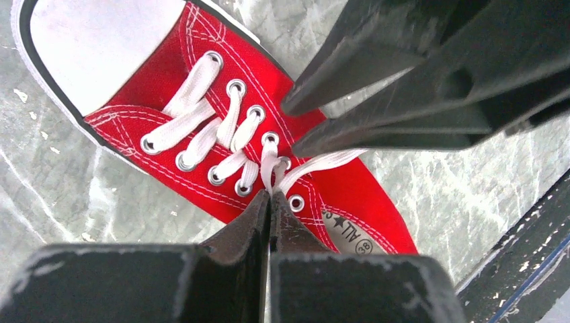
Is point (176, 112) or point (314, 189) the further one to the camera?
point (314, 189)

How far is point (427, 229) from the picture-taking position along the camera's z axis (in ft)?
0.791

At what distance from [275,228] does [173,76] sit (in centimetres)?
8.0

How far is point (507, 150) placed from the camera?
0.252 metres

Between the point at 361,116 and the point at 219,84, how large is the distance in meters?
0.067

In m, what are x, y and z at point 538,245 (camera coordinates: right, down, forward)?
(0.254, 0.082, 0.287)

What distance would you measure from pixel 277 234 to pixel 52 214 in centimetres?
14.4

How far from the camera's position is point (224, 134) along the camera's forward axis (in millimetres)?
137

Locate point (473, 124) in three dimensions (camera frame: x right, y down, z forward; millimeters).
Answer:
(70, -14, 106)

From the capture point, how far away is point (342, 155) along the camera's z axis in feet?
0.486

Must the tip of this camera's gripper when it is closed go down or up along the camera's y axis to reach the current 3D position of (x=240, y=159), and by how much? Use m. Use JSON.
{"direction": "up", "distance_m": 0.019}

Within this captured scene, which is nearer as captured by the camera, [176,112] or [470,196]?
[176,112]

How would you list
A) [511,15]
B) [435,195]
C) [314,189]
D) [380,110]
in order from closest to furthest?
1. [511,15]
2. [380,110]
3. [314,189]
4. [435,195]

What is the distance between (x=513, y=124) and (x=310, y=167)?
0.083m

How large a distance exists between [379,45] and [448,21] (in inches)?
1.10

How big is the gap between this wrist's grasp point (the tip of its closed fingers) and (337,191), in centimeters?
3.6

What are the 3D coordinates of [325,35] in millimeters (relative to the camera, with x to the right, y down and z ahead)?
(26, -82, 185)

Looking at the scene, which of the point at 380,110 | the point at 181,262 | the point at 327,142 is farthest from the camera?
the point at 327,142

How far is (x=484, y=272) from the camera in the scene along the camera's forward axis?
0.272 metres

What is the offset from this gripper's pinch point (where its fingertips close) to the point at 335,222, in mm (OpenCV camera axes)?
(34, 15, 9)

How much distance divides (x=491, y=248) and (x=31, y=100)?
0.363m

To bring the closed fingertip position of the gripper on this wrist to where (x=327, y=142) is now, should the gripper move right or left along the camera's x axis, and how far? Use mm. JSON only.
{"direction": "right", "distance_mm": 24}

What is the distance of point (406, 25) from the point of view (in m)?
0.105

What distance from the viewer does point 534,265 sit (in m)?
0.290

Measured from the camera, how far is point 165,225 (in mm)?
178

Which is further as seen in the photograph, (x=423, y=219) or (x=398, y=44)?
(x=423, y=219)

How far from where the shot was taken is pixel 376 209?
0.165m
